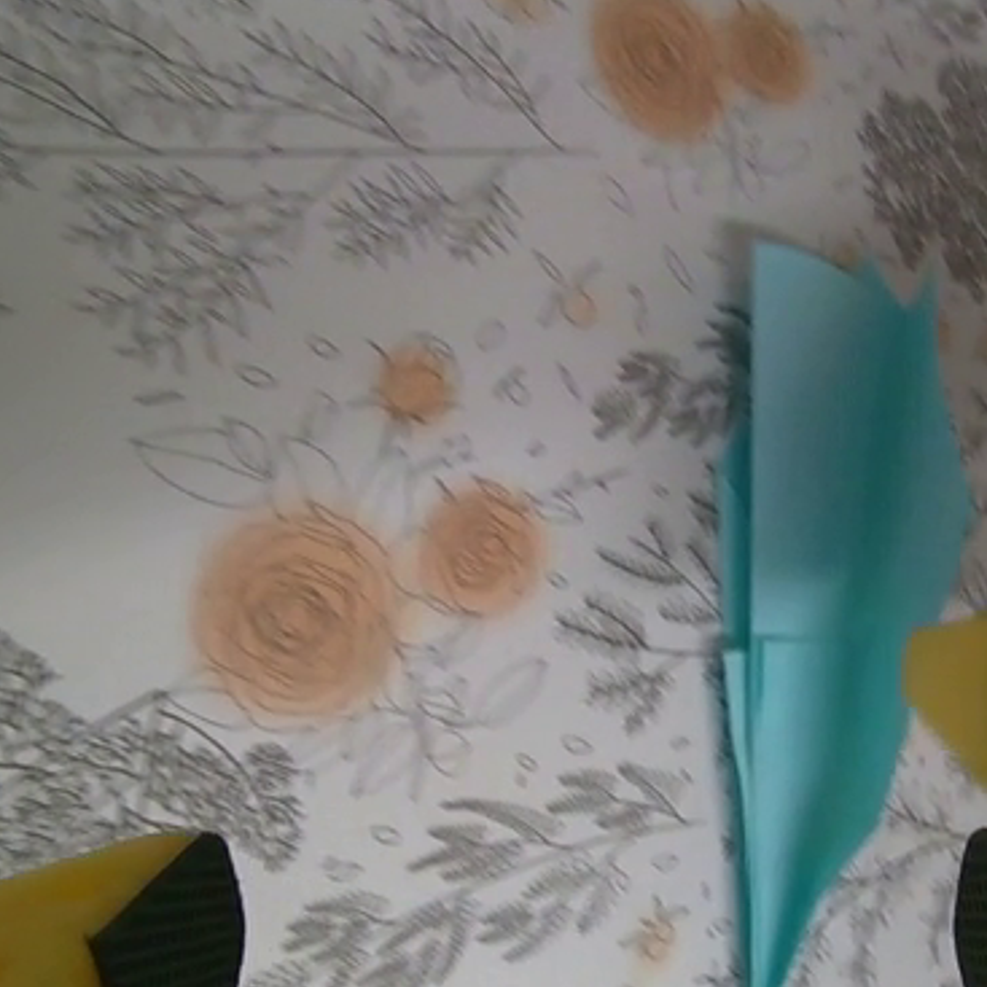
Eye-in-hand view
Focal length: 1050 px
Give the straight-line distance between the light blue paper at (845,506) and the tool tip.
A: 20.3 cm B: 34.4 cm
A
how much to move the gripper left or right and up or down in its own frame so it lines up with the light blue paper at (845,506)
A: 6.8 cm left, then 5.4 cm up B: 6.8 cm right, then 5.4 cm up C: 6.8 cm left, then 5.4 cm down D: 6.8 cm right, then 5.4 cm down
D
